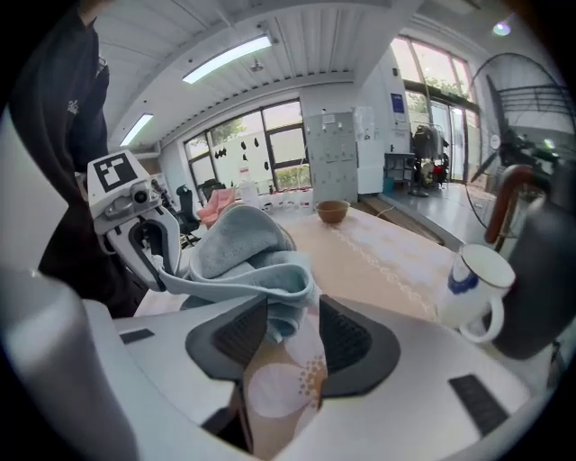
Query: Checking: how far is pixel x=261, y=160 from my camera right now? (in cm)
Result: Pixel x=261, y=160 is at a depth of 330.2 cm.
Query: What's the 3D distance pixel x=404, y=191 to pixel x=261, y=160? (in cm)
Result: distance from pixel x=404, y=191 to pixel x=261, y=160 is roughly 346.3 cm
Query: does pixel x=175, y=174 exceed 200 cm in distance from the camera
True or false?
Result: True
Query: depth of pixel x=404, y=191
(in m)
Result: From the viewpoint of this photo, pixel x=404, y=191 is 2.322 m away.
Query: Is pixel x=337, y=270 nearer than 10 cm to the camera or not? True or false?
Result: False
